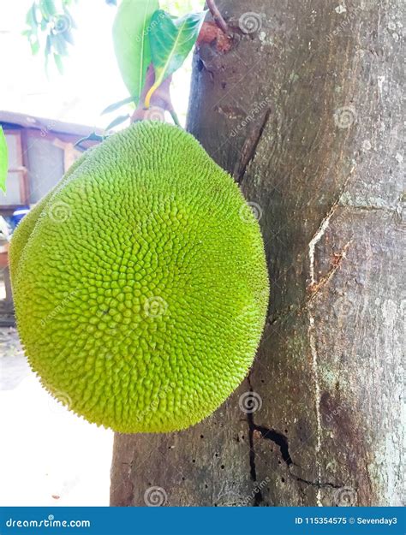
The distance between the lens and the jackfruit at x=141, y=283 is 74.6 cm.
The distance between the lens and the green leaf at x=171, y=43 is 88.6 cm.
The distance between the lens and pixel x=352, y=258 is 79.1 cm.
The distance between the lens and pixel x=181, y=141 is 84.1 cm.
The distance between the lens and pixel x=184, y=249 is 76.8 cm.
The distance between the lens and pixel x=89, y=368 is 72.8 cm.
